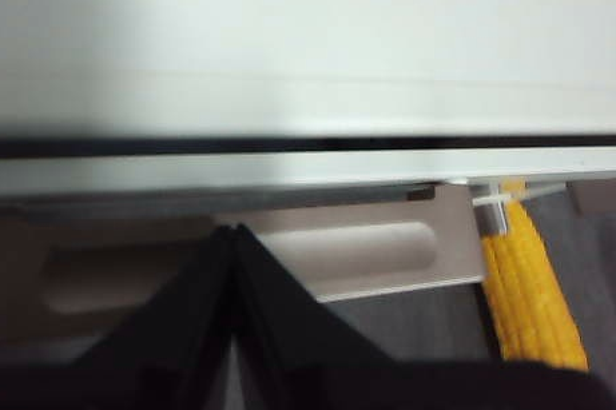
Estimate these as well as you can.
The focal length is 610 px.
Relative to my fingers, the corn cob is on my right.
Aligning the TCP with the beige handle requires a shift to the left.
